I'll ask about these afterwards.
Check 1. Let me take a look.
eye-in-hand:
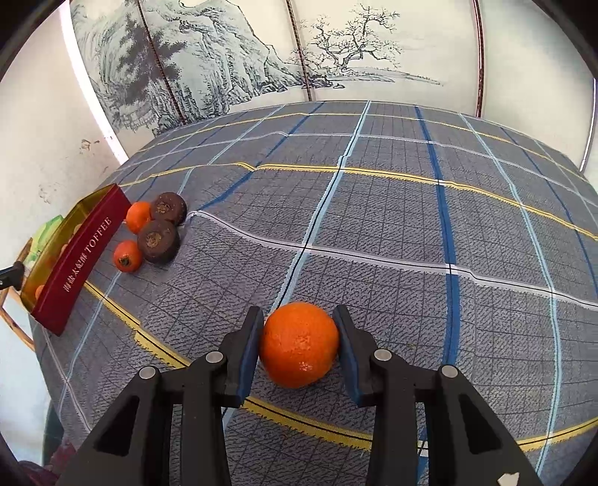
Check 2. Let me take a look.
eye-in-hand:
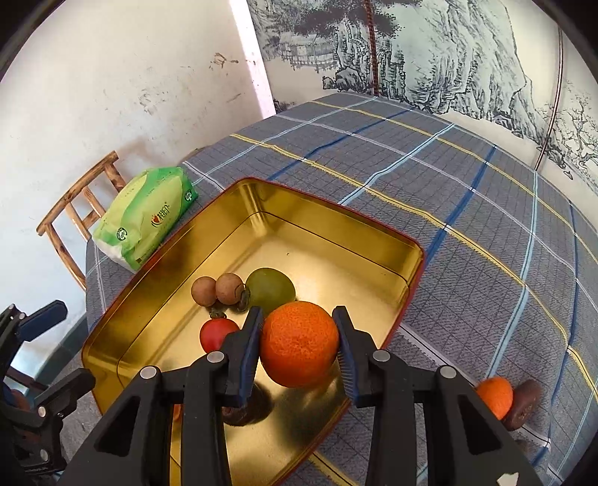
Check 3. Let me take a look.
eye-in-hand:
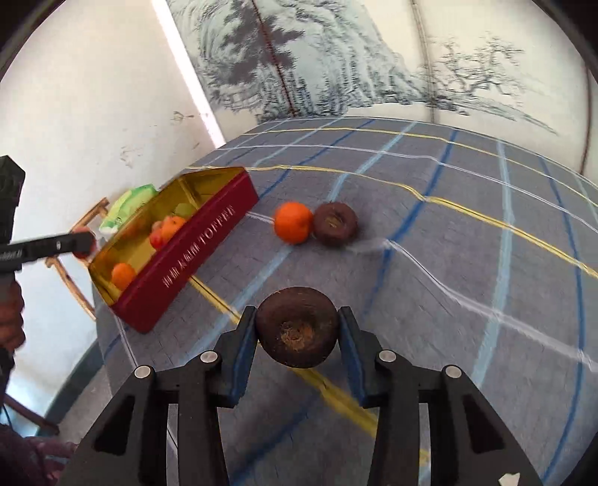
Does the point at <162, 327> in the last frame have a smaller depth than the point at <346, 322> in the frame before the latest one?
No.

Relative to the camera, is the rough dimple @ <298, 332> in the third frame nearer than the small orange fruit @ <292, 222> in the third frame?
Yes.

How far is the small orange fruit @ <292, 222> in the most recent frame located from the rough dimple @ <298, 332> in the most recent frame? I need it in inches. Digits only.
4.6

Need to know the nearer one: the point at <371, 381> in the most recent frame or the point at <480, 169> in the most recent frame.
point at <371, 381> in the most recent frame

